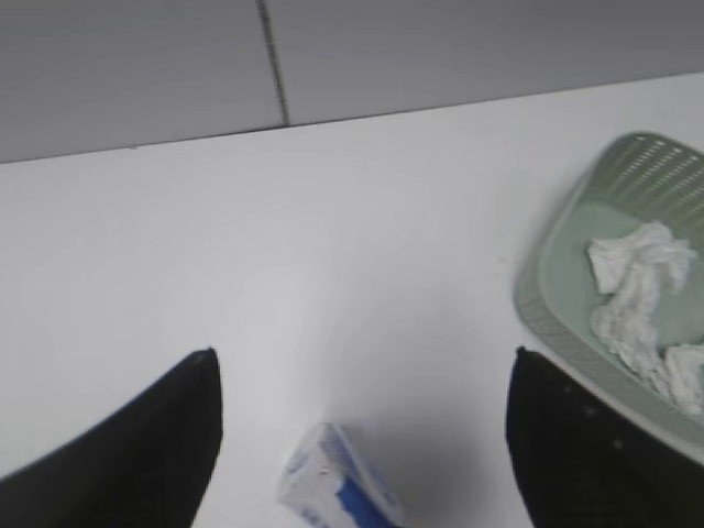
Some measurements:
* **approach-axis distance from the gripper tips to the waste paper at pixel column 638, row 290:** 277 millimetres
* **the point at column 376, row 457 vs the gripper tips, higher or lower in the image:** lower
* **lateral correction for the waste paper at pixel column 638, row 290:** 212 millimetres to the right
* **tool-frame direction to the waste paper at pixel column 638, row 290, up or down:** down
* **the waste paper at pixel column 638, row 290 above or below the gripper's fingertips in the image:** above
